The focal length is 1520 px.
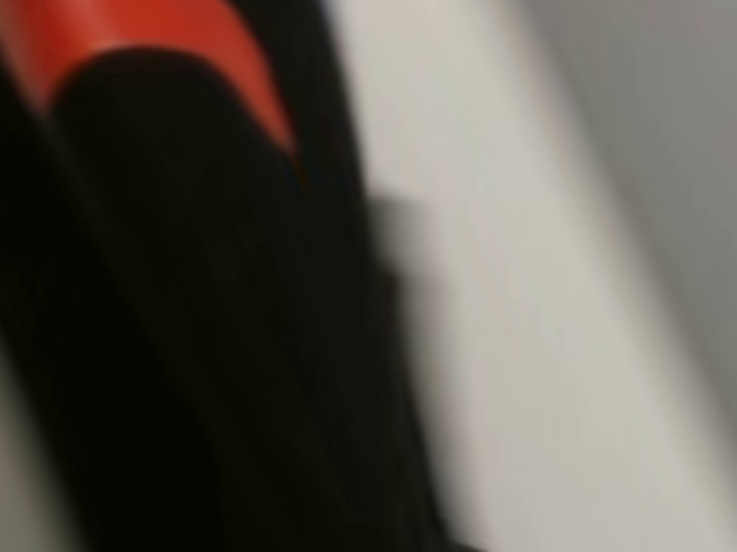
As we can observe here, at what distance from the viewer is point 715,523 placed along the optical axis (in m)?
0.429

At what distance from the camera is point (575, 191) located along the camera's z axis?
42.3cm

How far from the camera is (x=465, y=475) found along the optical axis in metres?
0.387

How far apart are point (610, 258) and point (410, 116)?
0.242 feet

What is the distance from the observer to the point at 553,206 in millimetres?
418

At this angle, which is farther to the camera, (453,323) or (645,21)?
(645,21)

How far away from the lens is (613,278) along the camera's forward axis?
0.427m

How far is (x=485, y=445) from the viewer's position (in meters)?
0.391

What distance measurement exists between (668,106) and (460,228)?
17.8 centimetres

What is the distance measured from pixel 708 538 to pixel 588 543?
1.71 inches

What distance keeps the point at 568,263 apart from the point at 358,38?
0.276ft

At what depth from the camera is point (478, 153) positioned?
16.04 inches

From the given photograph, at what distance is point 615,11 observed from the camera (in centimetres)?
54.5

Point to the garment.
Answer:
(223, 345)

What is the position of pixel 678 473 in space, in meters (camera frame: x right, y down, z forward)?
(0.088, 0.056, 0.425)

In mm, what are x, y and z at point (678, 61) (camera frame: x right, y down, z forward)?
(109, -76, 536)
